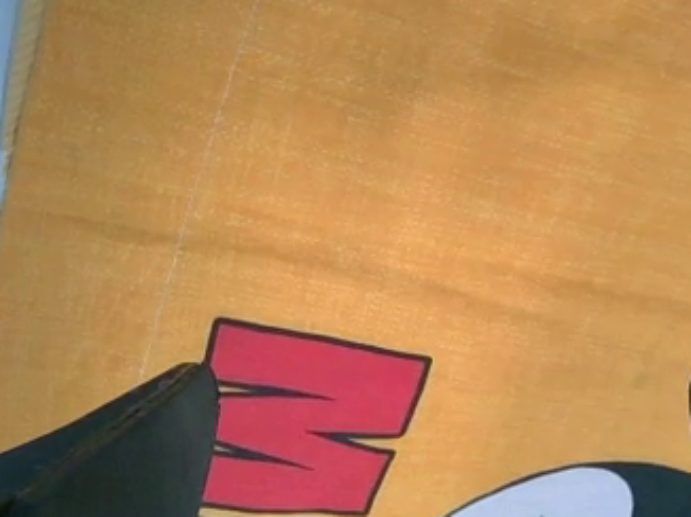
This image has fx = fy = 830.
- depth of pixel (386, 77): 23.7 cm
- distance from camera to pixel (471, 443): 30.4 cm
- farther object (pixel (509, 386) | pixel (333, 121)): Pixel (509, 386)
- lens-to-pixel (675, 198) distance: 26.9 cm
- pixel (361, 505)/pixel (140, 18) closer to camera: Pixel (140, 18)
